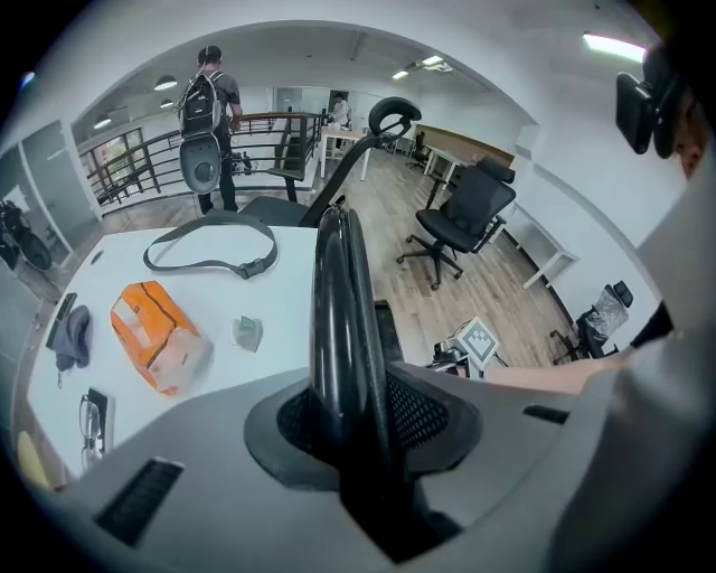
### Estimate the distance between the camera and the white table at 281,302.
roughly 24.1 cm

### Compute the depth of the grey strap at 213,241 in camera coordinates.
roughly 28.4 cm

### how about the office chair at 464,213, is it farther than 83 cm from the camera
yep

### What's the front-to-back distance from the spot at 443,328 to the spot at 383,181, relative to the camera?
roughly 173.8 cm

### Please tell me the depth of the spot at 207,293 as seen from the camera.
roughly 21.9 cm

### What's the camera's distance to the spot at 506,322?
roughly 130.4 cm

